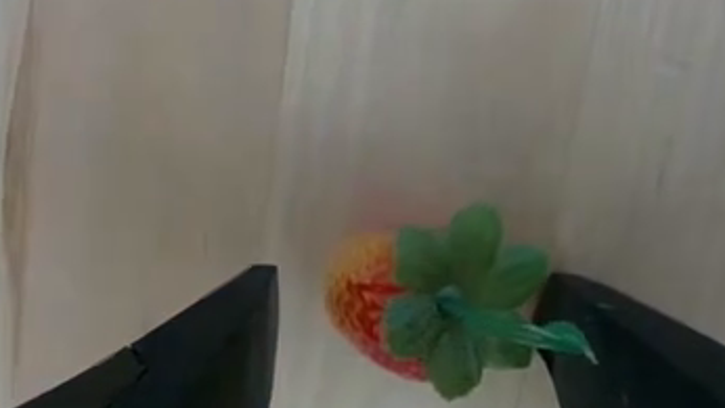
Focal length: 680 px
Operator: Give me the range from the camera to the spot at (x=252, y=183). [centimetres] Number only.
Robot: 12.2
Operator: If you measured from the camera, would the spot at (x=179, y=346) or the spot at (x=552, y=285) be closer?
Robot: spot at (x=179, y=346)
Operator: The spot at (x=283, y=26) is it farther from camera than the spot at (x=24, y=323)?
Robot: no
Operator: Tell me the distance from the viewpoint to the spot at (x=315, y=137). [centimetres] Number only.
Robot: 11.8
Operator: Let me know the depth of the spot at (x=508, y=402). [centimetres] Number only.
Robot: 12.1
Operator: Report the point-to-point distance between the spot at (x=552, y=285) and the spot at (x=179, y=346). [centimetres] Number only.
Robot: 5.7
